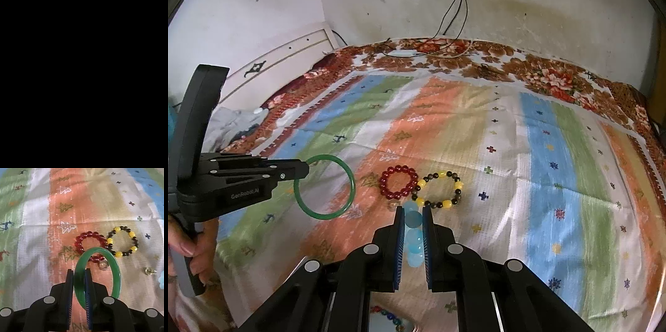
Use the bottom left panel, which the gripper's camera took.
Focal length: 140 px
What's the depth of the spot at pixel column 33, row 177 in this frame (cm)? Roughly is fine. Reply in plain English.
The distance from the camera to the spot at pixel column 33, row 177 is 39 cm.
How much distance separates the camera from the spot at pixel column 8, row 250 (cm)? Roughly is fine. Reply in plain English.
The camera sees the spot at pixel column 8, row 250 at a depth of 26 cm.
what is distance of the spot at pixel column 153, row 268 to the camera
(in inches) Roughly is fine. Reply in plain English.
The range from the camera to the spot at pixel column 153, row 268 is 11 in.
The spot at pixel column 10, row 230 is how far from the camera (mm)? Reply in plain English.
The spot at pixel column 10, row 230 has a depth from the camera of 281 mm.
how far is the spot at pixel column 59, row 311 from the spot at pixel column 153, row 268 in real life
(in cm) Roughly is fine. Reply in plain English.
The real-world distance between the spot at pixel column 153, row 268 and the spot at pixel column 59, row 311 is approximately 26 cm.
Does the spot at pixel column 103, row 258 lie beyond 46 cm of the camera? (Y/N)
N
